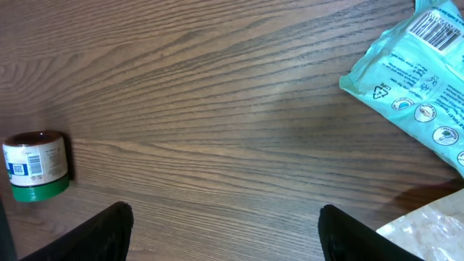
Query: What is the fingertip distance to the teal packet seen at (420, 80)?
Options: 15 cm | 32 cm
Result: 15 cm
